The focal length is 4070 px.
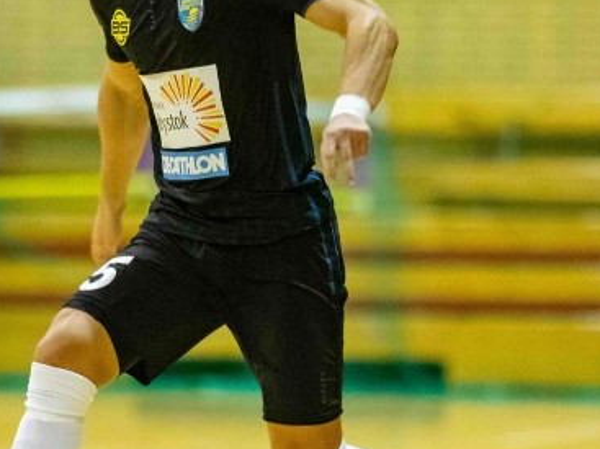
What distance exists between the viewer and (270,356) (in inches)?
367

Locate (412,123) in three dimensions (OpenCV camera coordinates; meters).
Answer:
(0.84, -0.76, 30.37)

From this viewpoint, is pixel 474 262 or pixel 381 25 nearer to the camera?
pixel 381 25

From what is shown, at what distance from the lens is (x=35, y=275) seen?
30627mm

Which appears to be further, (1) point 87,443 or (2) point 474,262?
(2) point 474,262

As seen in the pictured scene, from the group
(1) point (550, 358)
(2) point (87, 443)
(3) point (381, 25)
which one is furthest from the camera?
(1) point (550, 358)

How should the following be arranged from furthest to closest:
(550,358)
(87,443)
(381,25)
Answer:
(550,358) → (87,443) → (381,25)

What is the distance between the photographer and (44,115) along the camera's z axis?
31.7 m

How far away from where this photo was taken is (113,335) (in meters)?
9.22

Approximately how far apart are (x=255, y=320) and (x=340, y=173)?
4.27 ft

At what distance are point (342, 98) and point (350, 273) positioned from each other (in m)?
22.0

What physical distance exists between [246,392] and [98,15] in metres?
20.0

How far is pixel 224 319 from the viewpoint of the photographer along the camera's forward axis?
9460 millimetres

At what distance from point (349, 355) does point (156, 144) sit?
20277 millimetres

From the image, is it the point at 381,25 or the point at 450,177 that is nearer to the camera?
the point at 381,25

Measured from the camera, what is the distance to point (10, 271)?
101ft

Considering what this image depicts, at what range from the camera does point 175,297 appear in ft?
30.7

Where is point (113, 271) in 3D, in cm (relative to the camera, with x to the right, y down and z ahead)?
(-43, 11, 941)

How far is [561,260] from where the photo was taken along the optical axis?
29983 millimetres

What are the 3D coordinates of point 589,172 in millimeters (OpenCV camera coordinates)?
(2143, -388, 30188)

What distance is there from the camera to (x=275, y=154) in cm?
943

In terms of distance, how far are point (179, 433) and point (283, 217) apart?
13735mm

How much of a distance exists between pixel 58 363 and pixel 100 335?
0.16 m
